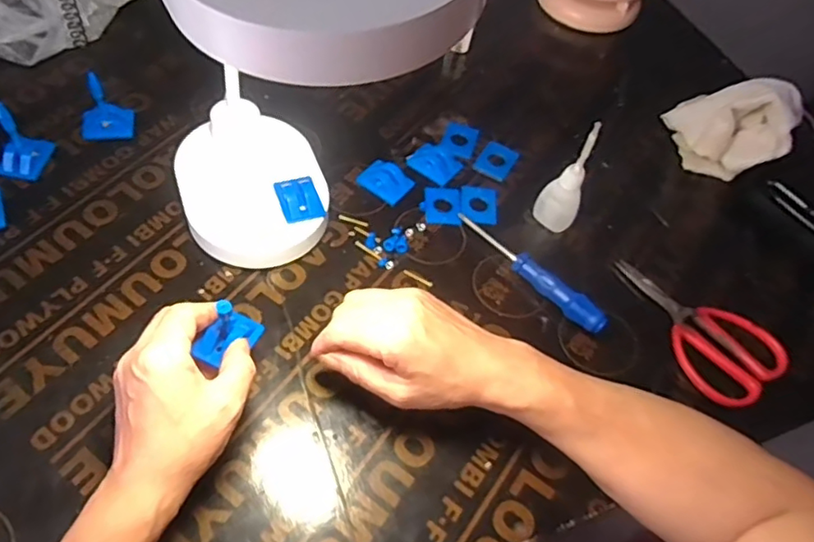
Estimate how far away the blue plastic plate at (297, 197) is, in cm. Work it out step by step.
Edges: (292, 179), (307, 220)
True span across the line of sight: about 3.6 cm
Span in the image = sqrt((307 - 292)^2 + (220 - 179)^2) = 44 px
Focal length: about 590 px
Depth = focal length * true span / span in the image = 590 * 3.6 / 44 = 48.3 cm
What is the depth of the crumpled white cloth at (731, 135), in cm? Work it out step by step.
Edges: (678, 153), (802, 98)
True span across the line of sight: about 12.8 cm
Span in the image = sqrt((802 - 678)^2 + (153 - 98)^2) = 136 px
Depth = focal length * true span / span in the image = 590 * 12.8 / 136 = 55.5 cm
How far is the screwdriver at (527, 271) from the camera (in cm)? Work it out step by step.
Edges: (460, 213), (597, 333)
True span across the line of sight: about 15.2 cm
Span in the image = sqrt((597 - 460)^2 + (333 - 213)^2) = 182 px
Depth = focal length * true span / span in the image = 590 * 15.2 / 182 = 49.3 cm
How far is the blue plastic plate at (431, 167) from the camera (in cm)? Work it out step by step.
Edges: (415, 151), (454, 178)
True span across the line of sight: about 4.5 cm
Span in the image = sqrt((454 - 415)^2 + (178 - 151)^2) = 47 px
Depth = focal length * true span / span in the image = 590 * 4.5 / 47 = 56.5 cm
